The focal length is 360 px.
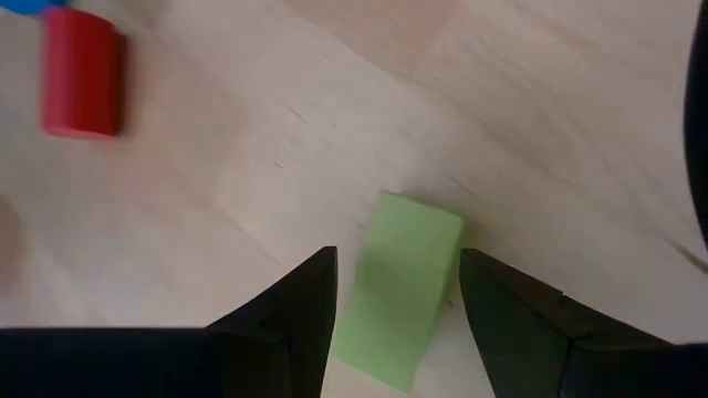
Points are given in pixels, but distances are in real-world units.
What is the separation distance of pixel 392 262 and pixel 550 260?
2.35 inches

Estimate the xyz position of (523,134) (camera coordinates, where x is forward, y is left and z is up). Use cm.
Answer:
(13.2, -6.2, 2.5)

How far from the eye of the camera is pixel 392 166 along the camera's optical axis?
0.147m

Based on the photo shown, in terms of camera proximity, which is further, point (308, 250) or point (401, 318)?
point (308, 250)

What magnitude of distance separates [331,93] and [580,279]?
0.121 meters

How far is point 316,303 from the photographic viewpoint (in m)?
0.077

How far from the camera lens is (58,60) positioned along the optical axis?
0.171 metres

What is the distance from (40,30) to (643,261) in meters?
0.336

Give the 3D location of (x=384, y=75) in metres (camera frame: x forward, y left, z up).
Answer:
(0.150, -0.011, 0.053)

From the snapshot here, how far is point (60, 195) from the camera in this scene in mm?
210

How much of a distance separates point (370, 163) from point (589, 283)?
0.301 feet

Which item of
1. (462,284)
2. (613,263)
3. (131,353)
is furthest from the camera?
(613,263)

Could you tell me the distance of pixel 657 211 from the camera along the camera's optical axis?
0.388ft

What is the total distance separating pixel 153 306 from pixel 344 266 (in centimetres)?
10.9

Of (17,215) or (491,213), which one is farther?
(17,215)

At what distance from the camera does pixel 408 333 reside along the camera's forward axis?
0.368 feet

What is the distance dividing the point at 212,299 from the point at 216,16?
5.55 inches

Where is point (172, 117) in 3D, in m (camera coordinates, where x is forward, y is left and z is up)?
(0.185, 0.096, 0.044)

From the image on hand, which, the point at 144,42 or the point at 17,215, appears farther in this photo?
the point at 17,215

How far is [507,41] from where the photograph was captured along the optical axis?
135 millimetres

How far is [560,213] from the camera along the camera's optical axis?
0.418ft

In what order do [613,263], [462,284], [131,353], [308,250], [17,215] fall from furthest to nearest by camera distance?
[17,215] → [308,250] → [613,263] → [462,284] → [131,353]

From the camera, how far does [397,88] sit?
148mm
